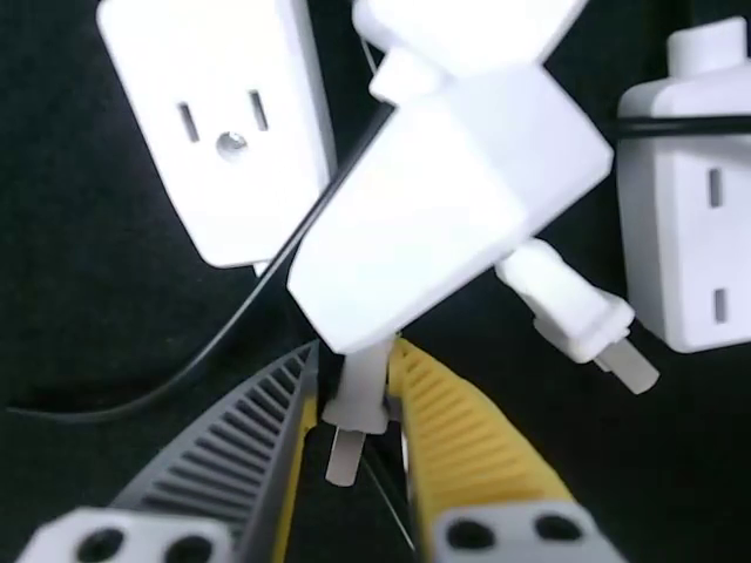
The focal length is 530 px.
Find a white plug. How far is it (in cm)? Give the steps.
Position in the image: (354, 399)
Edge pixels: (323, 410), (387, 413)
Span in pixels = sqrt((387 - 323)**2 + (413 - 410)**2) = 64 px
Actual span ~ 1.5 cm
Depth = focal length * actual span / span in pixels = 530 * 1.5 / 64 = 12.4 cm
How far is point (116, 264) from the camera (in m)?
0.145
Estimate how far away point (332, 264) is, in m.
0.101
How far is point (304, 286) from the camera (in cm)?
10.6
